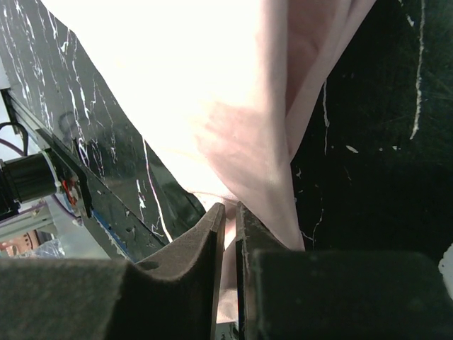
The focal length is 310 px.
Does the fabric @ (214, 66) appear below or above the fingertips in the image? The fabric @ (214, 66) appears above the fingertips in the image.
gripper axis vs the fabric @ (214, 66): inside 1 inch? no
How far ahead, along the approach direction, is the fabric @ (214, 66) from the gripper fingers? About 0.030 metres along the axis.
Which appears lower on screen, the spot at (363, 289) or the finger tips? The spot at (363, 289) is lower in the picture.
